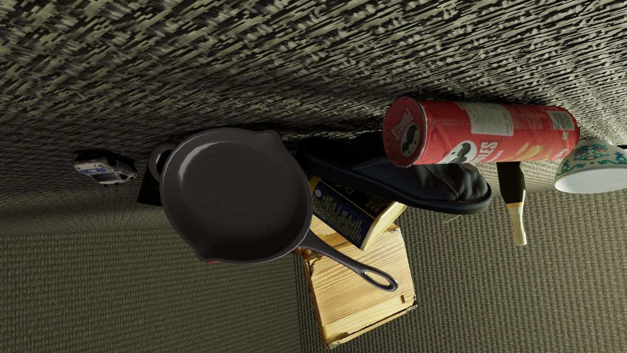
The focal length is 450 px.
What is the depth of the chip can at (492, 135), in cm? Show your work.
Edge pixels: (381, 132), (580, 132)
True size across the view ≈ 22.5 cm
Size in the image = 580 - 381 = 199 px
Depth = focal length × true size / size in the image = 450 × 22.5 / 199 = 50.9 cm
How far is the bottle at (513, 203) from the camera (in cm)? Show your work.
Edge pixels: (509, 162), (520, 245)
True size across the view ≈ 16.1 cm
Size in the image = √((520 - 509)² + (245 - 162)²) = 84 px
Depth = focal length × true size / size in the image = 450 × 16.1 / 84 = 86.3 cm
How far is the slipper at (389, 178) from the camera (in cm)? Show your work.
Edge pixels: (300, 141), (490, 200)
True size across the view ≈ 25.2 cm
Size in the image = √((490 - 300)² + (200 - 141)²) = 199 px
Depth = focal length × true size / size in the image = 450 × 25.2 / 199 = 57.0 cm
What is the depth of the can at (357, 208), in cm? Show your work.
Edge pixels: (309, 178), (405, 208)
True size across the view ≈ 14.1 cm
Size in the image = √((405 - 309)² + (208 - 178)²) = 101 px
Depth = focal length × true size / size in the image = 450 × 14.1 / 101 = 62.8 cm
